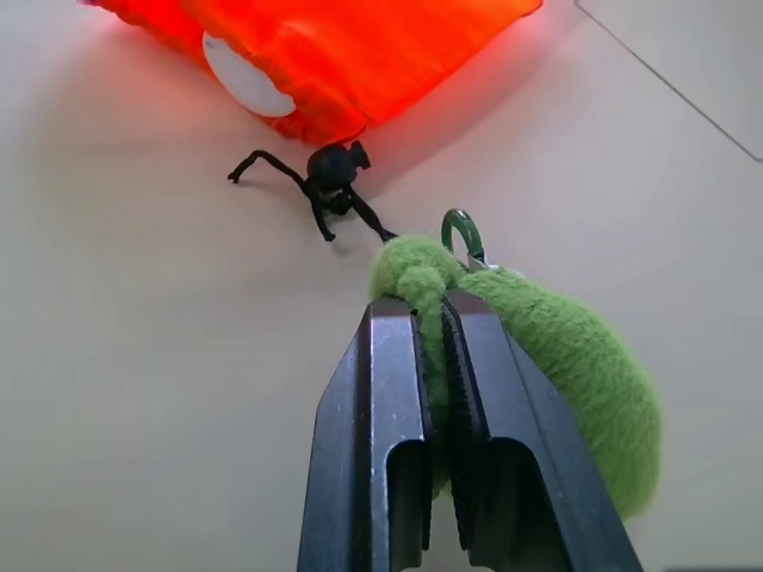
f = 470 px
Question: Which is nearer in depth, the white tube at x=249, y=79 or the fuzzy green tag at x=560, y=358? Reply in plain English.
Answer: The fuzzy green tag is in front.

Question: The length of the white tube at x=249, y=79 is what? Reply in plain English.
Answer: Roughly 1.6 inches at its longest.

